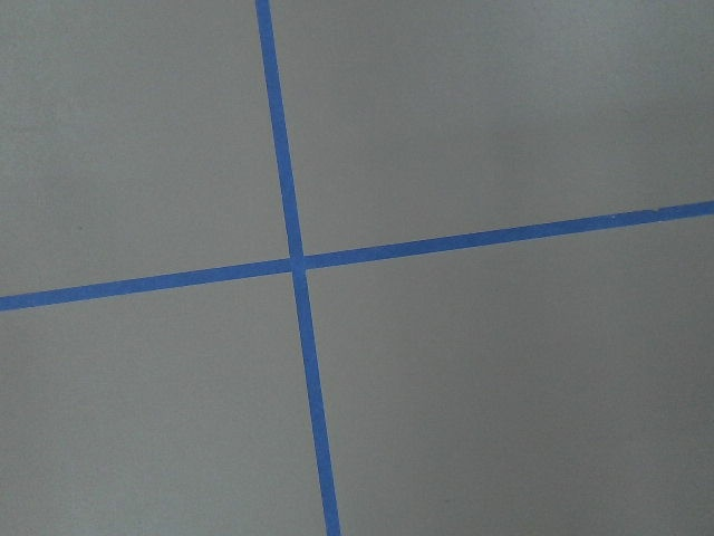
### How much distance lies between point [372, 149] and point [437, 446], point to point in mm? Tell me briefly.
~222 mm

### Where along the depth axis is point [401, 243], counting from the camera in mm? Tell me briefly.
It's roughly 379 mm from the lens.

### Estimate the camera's range to point [222, 459]. [mm] Tell me briefly.
It's about 371 mm away.

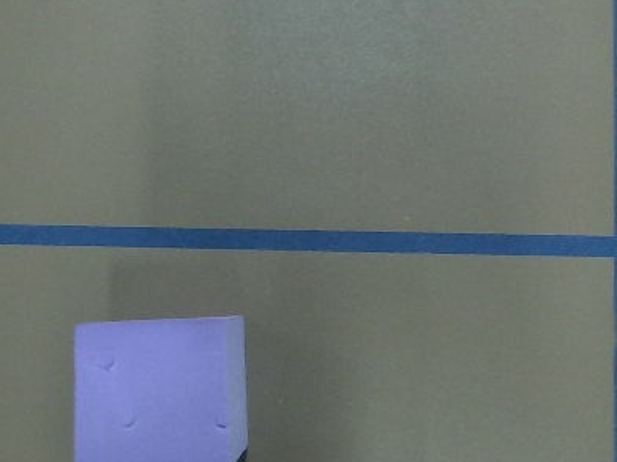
### How much distance lies between point [362, 221] and point [44, 360], point to point in mm? Tell me briefly.
~168 mm

### Where along the depth axis is point [7, 204], counting from the camera in mm? Tell me briefly.
It's roughly 361 mm from the lens.

### Estimate the camera's range to point [401, 383]. [mm] Tell me briefly.
It's about 347 mm away.

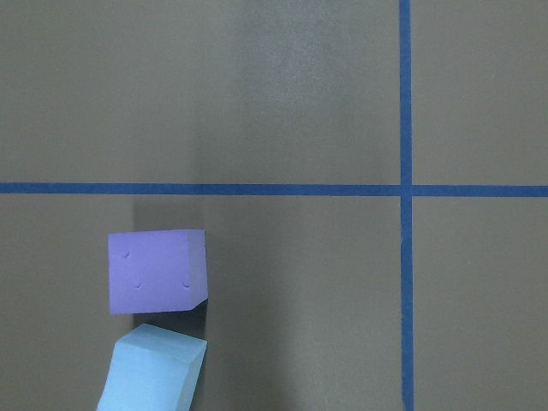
### How much distance lies between point [247, 218] and point [504, 393], point to point in mm? Tell me briefly.
~271 mm

### Where along the depth axis is point [324, 116], counting from the camera in mm? Tell me briefly.
It's roughly 363 mm from the lens.

### Estimate the camera's range to point [504, 393]. [mm] Tell me briefly.
It's about 340 mm away.

